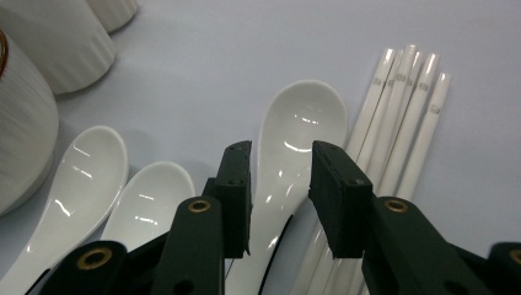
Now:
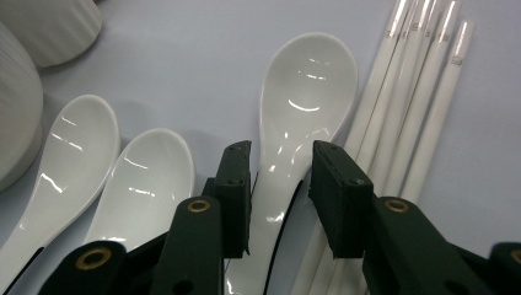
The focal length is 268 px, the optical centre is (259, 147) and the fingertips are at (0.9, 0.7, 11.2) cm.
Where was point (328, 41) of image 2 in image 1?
[322, 88]
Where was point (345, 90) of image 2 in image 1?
[336, 133]
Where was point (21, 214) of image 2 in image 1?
[30, 234]
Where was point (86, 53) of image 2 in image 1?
[98, 82]
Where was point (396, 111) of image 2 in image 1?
[380, 153]
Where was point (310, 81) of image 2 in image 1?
[304, 125]
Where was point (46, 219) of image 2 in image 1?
[53, 241]
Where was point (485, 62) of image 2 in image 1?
[460, 111]
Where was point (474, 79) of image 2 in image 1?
[451, 126]
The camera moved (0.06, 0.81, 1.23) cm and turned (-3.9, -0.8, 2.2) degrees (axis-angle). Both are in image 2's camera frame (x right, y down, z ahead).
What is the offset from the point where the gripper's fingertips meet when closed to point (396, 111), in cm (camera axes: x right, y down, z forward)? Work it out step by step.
Same point in image 1: (380, 153)
Lens distortion: small
Corrected for the turn = (380, 153) rotated by (3.9, 0.8, -2.2) degrees = (384, 130)
Shift in y = 130 - 111 = 19 px
Pixels from centre = 130 - 147 = -17 px
Depth = (focal length * move down - pixels from centre * move ahead) / shift = (268 * 0.81 - (-17) * 1.23) / 19 = (217.08 - (-20.91)) / 19 = 237.99 / 19 = 12.5 cm
Right of the camera = (x - centre x) * depth / focal length = (396 - 259) * 12.5 / 268 = 6.4 cm
Down from the camera = (y - centre y) * depth / focal length = (111 - 147) * 12.5 / 268 = -1.7 cm
From the fingertips = (right, down, depth) - fingertips = (6.4, -1.7, 12.5) - (0.9, 0.7, 11.2) = (5.5, -2.4, 1.3) cm
Between the fingers? no
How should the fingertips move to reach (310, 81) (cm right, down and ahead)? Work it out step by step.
Same point in image 1: (304, 125)
Lens distortion: small
Corrected for the turn = (304, 125) rotated by (3.9, 0.8, -2.2) degrees = (307, 105)
Shift in y = 105 - 81 = 24 px
Pixels from centre = 105 - 147 = -42 px
Depth = (focal length * move down - pixels from centre * move ahead) / shift = (268 * 0.81 - (-42) * 1.23) / 24 = (217.08 - (-51.66)) / 24 = 268.74 / 24 = 11.2 cm
Right of the camera = (x - centre x) * depth / focal length = (310 - 259) * 11.2 / 268 = 2.1 cm
Down from the camera = (y - centre y) * depth / focal length = (81 - 147) * 11.2 / 268 = -2.8 cm
From the fingertips = (right, down, depth) - fingertips = (2.1, -2.8, 11.2) - (0.9, 0.7, 11.2) = (1.2, -3.5, 0.0) cm
Between the fingers? no
